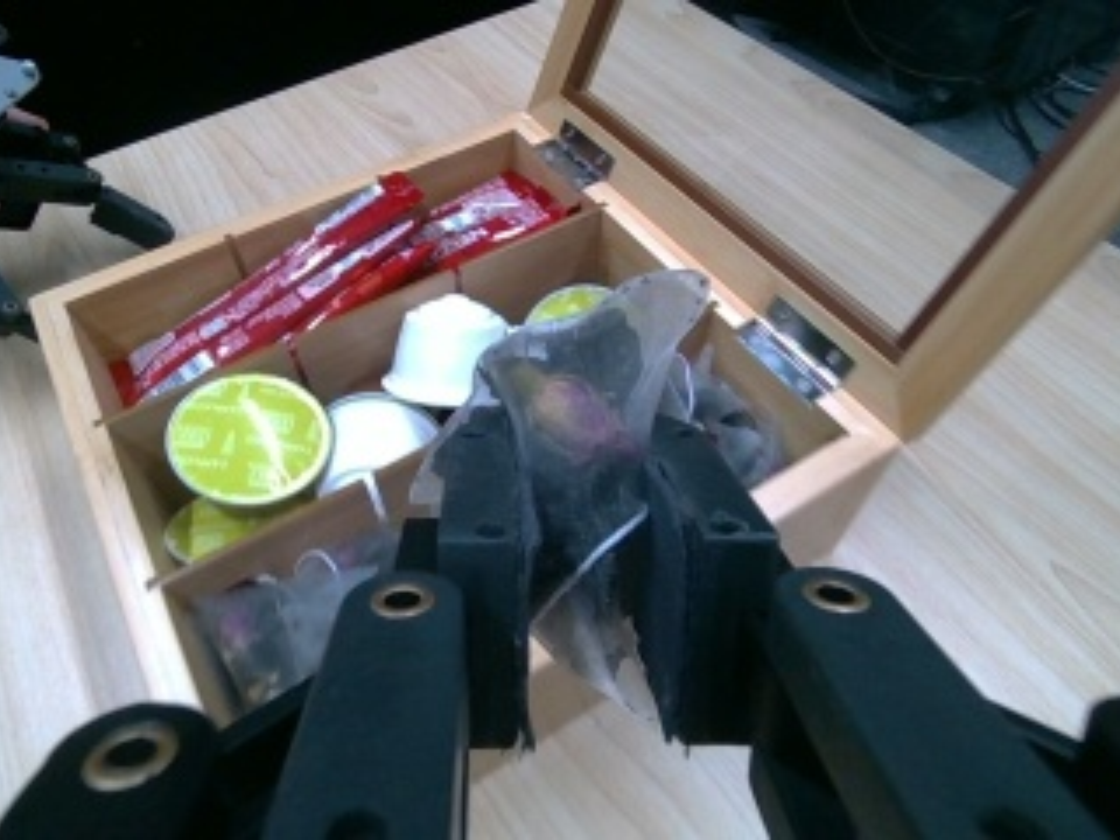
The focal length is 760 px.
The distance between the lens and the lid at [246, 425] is 25.7 centimeters.
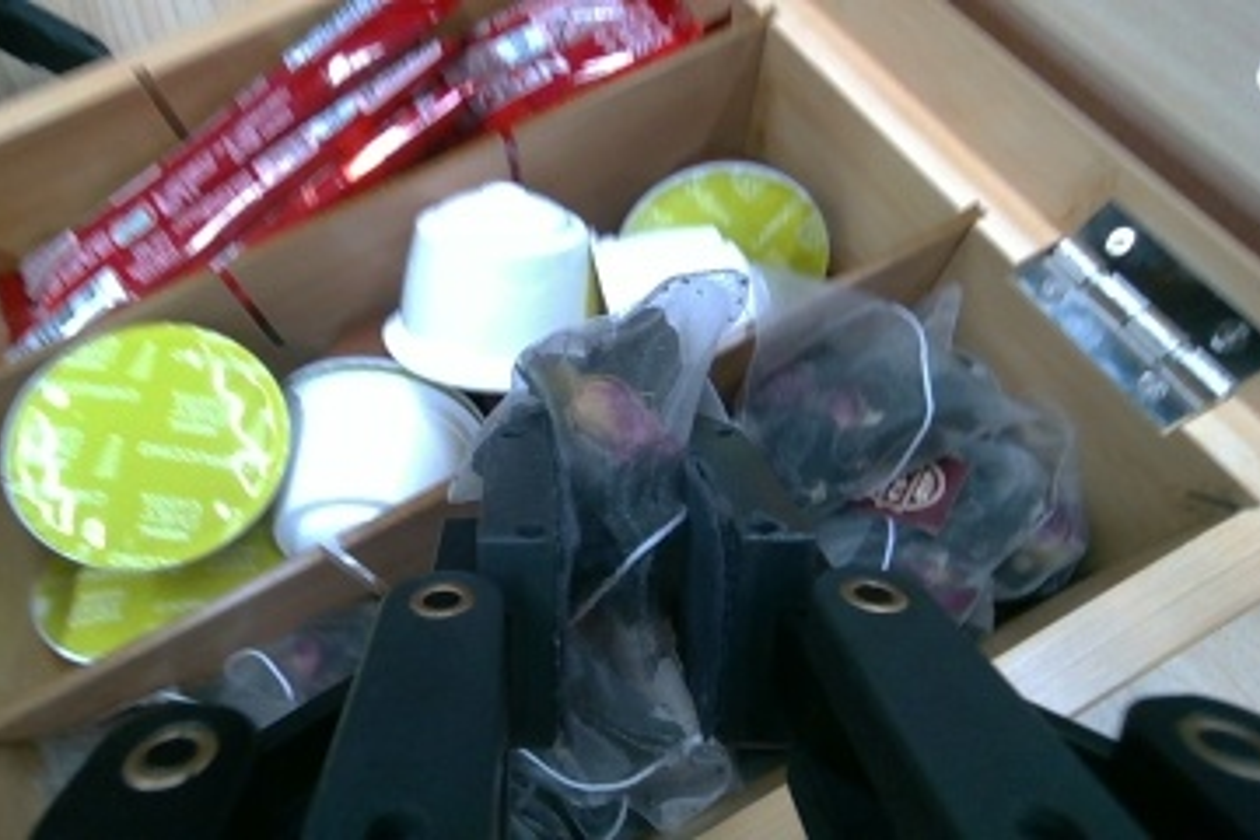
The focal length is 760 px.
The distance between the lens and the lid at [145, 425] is 15.1 centimeters.
